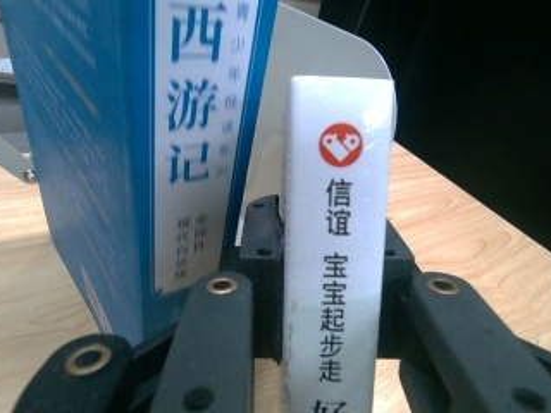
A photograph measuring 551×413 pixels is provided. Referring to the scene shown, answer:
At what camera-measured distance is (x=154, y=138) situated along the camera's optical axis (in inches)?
2.92

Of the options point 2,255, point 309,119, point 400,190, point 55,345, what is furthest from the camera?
point 400,190

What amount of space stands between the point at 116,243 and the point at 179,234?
2.6 cm

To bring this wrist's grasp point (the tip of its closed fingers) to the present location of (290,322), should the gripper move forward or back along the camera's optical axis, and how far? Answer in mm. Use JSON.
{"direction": "back", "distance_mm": 41}

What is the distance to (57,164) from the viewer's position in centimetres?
15.5

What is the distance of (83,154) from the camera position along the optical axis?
4.33 inches

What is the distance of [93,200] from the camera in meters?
0.116

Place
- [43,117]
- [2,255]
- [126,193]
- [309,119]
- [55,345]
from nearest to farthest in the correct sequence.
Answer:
[309,119] → [126,193] → [43,117] → [55,345] → [2,255]

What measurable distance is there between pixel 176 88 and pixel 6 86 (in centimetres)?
204.9

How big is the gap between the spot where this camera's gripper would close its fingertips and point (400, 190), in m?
0.333

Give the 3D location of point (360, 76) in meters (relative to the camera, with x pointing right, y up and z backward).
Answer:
(0.041, 0.063, -0.182)

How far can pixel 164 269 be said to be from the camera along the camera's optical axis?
9.8 centimetres

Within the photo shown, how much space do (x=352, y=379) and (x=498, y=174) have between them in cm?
116.5

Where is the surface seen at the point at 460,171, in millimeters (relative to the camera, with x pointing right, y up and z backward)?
(587, 112, -1189)

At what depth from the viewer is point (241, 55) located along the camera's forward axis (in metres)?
0.073

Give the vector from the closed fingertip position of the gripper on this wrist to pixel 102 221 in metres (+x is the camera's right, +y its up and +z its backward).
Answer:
(-0.062, 0.003, -0.001)

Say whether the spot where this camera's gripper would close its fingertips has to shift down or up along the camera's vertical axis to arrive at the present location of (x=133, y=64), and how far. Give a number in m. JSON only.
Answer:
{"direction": "up", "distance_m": 0.032}

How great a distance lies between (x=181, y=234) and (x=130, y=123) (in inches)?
1.28

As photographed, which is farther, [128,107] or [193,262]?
[193,262]

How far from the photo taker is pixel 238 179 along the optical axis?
3.64 inches

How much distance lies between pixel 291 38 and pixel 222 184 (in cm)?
16.5

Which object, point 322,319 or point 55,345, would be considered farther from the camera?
point 55,345

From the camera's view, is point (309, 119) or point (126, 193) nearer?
point (309, 119)

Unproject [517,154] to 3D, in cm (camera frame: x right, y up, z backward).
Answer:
(64.6, 14.0, -99.9)

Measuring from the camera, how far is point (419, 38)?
1312 mm

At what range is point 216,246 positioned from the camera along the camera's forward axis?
9.0cm

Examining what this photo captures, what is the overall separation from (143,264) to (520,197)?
1.126m
